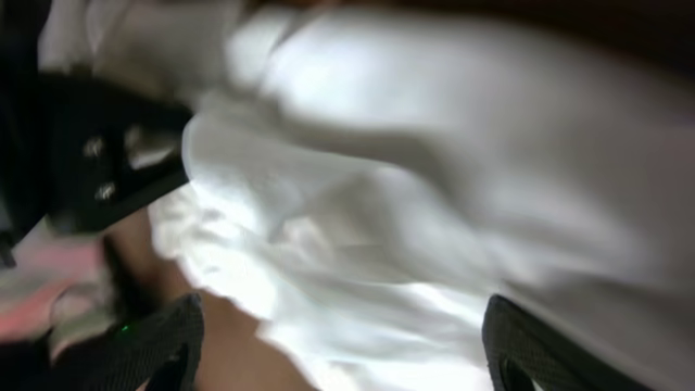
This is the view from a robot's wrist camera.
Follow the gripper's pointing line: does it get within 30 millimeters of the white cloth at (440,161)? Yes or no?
no
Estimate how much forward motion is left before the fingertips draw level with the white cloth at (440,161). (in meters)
0.04
